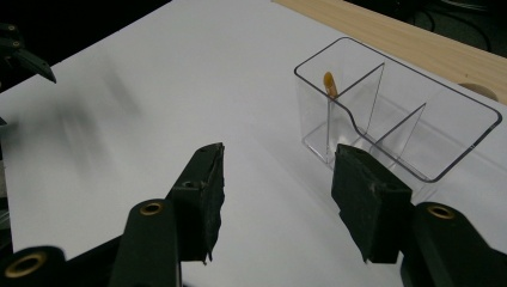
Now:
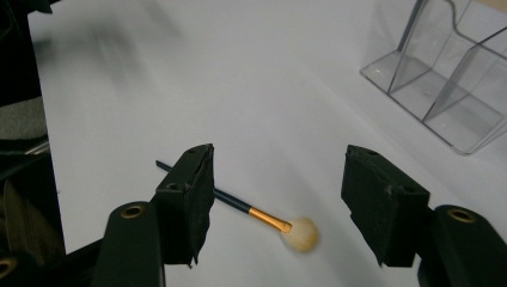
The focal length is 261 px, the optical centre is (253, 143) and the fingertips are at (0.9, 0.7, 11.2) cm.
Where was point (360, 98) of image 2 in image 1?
[302, 169]
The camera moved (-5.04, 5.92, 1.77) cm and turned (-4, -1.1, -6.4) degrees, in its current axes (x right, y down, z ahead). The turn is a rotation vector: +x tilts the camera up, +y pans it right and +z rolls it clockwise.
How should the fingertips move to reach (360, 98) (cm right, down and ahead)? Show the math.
Match in image 1: (302, 169)
Lens distortion: small
Without the rotation = (302, 169) rotated by (4, 1.1, 6.4) degrees = (305, 156)
Shift in y = 156 - 98 = 58 px
Pixels from centre = 156 - 143 = 13 px
Depth = (focal length * move down - pixels from centre * move ahead) / shift = (261 * 5.92 - 13 * 1.77) / 58 = (1545.12 - 23.01) / 58 = 1522.11 / 58 = 26.2 cm
Right of the camera = (x - centre x) * depth / focal length = (360 - 253) * 26.2 / 261 = 10.7 cm
Down from the camera = (y - centre y) * depth / focal length = (98 - 143) * 26.2 / 261 = -4.5 cm
From the fingertips = (right, down, depth) - fingertips = (10.7, -4.5, 26.2) - (0.9, 0.7, 11.2) = (9.8, -5.2, 15.0) cm
Would closing now pinch that exact spot? no
